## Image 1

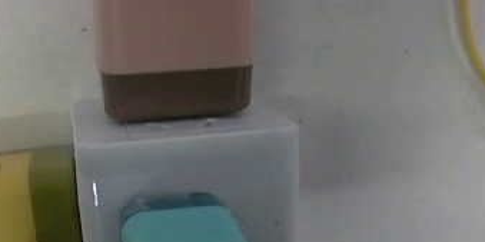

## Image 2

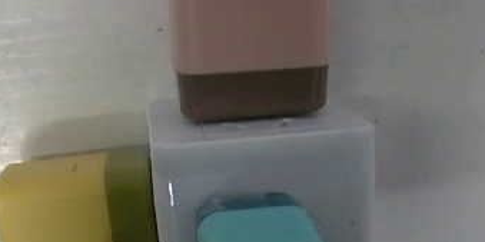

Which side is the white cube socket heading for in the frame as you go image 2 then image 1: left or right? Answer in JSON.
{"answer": "left"}
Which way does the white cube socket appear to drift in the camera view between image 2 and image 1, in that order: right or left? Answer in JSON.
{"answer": "left"}
